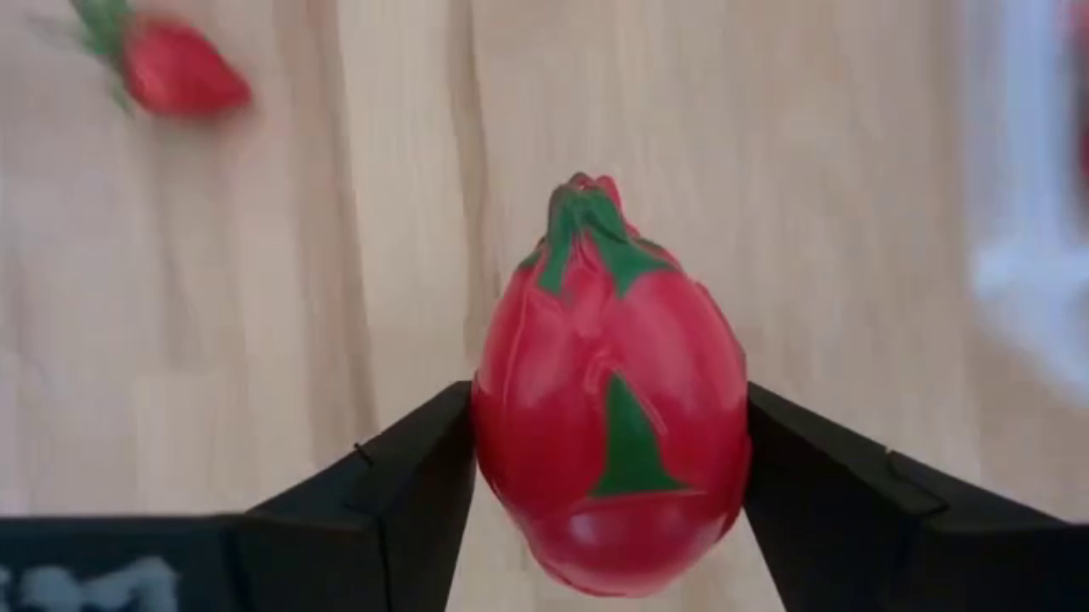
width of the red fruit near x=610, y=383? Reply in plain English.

4.5 centimeters, roughly.

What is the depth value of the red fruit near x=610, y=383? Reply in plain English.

Maybe 7.8 centimeters.

